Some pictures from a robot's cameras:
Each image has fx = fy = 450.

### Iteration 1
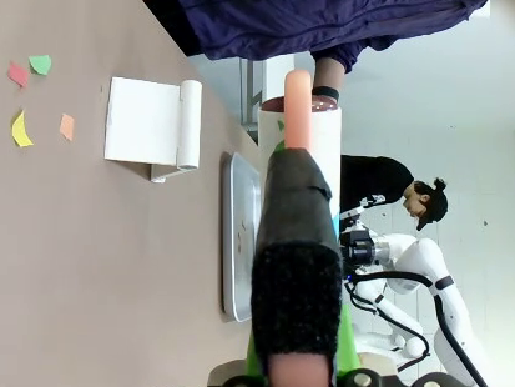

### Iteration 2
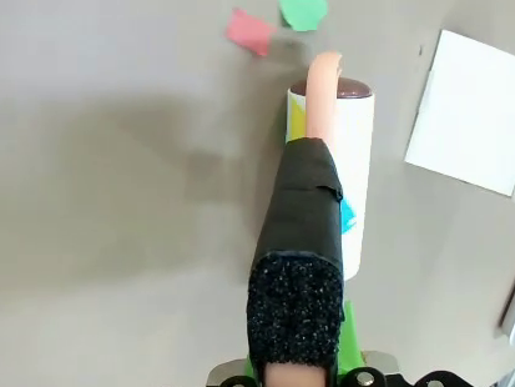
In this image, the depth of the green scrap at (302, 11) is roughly 22 centimeters.
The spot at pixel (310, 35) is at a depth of 23 centimeters.
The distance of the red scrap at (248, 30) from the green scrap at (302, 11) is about 3 centimeters.
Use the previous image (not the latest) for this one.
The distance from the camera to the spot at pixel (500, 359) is 357 centimeters.
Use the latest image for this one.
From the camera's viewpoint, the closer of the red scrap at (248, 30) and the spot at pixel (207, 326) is the red scrap at (248, 30).
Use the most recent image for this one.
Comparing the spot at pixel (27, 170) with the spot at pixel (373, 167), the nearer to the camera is the spot at pixel (27, 170).
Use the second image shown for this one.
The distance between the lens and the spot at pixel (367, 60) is 26 centimeters.
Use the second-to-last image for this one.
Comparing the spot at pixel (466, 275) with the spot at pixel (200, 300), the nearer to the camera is the spot at pixel (200, 300).
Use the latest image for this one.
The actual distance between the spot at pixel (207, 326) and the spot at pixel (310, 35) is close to 17 centimeters.
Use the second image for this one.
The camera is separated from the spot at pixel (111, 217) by 19 centimeters.
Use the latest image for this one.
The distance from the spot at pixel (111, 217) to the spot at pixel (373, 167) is 18 centimeters.
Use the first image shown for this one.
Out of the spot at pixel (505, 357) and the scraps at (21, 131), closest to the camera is the scraps at (21, 131).
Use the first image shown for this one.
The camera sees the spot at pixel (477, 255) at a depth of 385 centimeters.
